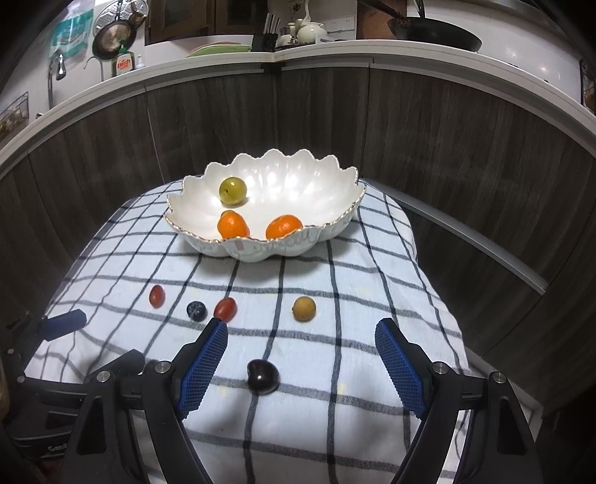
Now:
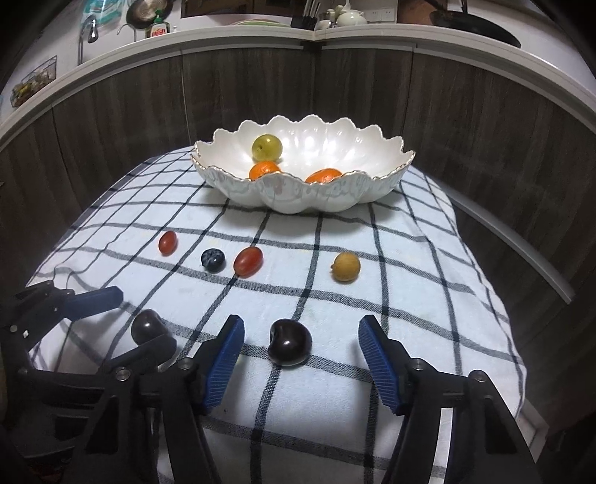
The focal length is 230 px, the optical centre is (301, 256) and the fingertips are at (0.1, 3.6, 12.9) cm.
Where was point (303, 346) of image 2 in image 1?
[272, 378]
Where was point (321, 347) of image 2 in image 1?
[287, 377]
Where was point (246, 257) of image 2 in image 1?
[223, 308]
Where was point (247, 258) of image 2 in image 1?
[223, 309]
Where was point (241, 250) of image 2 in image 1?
[218, 301]
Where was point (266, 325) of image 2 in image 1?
[244, 363]
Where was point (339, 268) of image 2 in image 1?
[298, 311]
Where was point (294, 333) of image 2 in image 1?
[264, 369]
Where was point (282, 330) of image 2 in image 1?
[255, 368]
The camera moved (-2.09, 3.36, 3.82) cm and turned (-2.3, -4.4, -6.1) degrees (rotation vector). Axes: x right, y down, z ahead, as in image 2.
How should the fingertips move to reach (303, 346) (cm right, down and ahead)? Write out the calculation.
Match in image 1: (272, 378)
Lens distortion: too large to triangulate
Estimated depth ≈ 12.1 cm
Right of the camera ≈ 0.1 cm
Down from the camera ≈ 5.0 cm
From the fingertips = (right, down, depth) − fingertips = (0.1, 5.0, 12.1) − (0.1, 3.6, 12.9) = (0.0, 1.4, -0.8) cm
Is that point where the fingertips would close? maybe
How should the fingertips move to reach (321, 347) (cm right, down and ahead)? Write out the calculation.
Match in image 1: (287, 377)
Lens distortion: too large to triangulate
Estimated depth ≈ 13.8 cm
Right of the camera ≈ 1.3 cm
Down from the camera ≈ 5.8 cm
From the fingertips = (right, down, depth) − fingertips = (1.3, 5.8, 13.8) − (0.1, 3.6, 12.9) = (1.2, 2.2, 0.9) cm
Is that point where the fingertips would close? no
